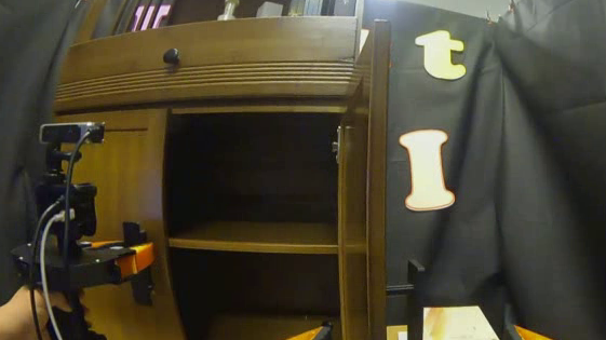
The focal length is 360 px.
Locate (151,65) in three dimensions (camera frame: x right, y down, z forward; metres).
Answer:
(-0.258, -0.186, 0.505)

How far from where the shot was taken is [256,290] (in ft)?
2.77

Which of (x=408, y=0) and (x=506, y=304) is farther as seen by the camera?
(x=408, y=0)

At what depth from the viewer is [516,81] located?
1.00 m

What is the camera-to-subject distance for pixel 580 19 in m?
0.64

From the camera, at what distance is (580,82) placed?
64.9 centimetres

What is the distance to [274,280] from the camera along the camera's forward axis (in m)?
0.84

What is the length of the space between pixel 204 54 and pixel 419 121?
2.975 feet

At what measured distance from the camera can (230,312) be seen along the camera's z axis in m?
0.82

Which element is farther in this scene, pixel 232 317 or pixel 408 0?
pixel 408 0

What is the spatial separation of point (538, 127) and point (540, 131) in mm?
16

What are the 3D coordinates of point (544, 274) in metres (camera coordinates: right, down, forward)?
(0.651, 0.338, 0.746)

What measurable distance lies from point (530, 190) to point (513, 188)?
9.0cm

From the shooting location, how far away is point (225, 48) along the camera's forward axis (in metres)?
0.50

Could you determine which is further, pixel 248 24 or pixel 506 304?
pixel 506 304

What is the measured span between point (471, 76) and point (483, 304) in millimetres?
1030

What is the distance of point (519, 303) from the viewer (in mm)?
834

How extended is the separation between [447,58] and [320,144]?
2.749 ft

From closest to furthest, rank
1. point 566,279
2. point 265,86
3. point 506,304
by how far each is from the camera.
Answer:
point 265,86 → point 566,279 → point 506,304

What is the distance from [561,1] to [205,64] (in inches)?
39.80

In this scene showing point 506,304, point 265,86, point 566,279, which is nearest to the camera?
point 265,86

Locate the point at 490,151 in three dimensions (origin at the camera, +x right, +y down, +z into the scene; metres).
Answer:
(0.675, -0.083, 1.122)

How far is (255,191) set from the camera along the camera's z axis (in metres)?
0.80
